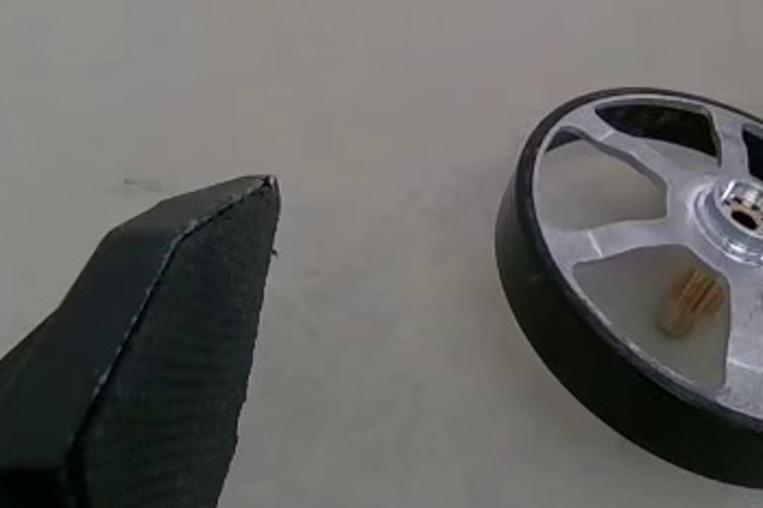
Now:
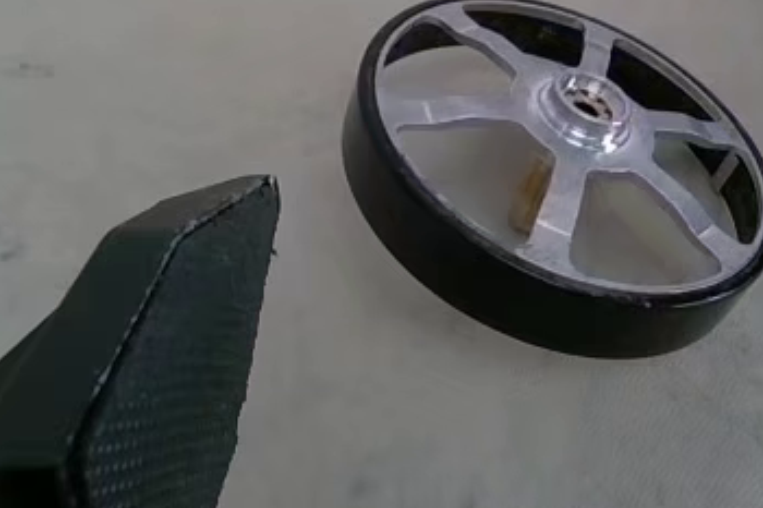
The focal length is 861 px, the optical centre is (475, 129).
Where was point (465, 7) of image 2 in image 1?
[597, 108]
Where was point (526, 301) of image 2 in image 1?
[731, 450]
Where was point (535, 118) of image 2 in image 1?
[697, 237]
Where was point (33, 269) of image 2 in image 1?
hidden
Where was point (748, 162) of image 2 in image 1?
out of view
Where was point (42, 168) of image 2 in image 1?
hidden
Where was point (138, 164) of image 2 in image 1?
[273, 297]
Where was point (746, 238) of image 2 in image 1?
out of view
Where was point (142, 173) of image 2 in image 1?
[280, 307]
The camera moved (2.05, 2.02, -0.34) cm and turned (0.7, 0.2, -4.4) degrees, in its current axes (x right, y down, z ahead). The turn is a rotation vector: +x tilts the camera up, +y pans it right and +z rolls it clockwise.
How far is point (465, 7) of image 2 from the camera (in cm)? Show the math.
Match in image 1: (597, 108)
Lens distortion: small
Without the rotation = (597, 108) rotated by (-0.7, -0.2, 4.4) degrees = (595, 128)
Shift in x = 595 - 465 = 130 px
Pixels from centre = 595 - 475 = 120 px
Depth = (focal length · move right - pixels from centre · move ahead) / shift = (861 · 2.05 - 120 · (-0.34)) / 130 = (1765.05 - (-40.8)) / 130 = 1805.85 / 130 = 13.9 cm
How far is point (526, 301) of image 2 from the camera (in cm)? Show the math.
Match in image 1: (731, 450)
Lens distortion: small
Without the rotation = (731, 450) rotated by (-0.7, -0.2, 4.4) degrees = (703, 480)
Shift in y = 480 - 301 = 179 px
Pixels from centre = 480 - 129 = 351 px
Depth = (focal length · move down - pixels from centre · move ahead) / shift = (861 · 2.02 - 351 · (-0.34)) / 179 = (1739.22 - (-119.34)) / 179 = 1858.56 / 179 = 10.4 cm
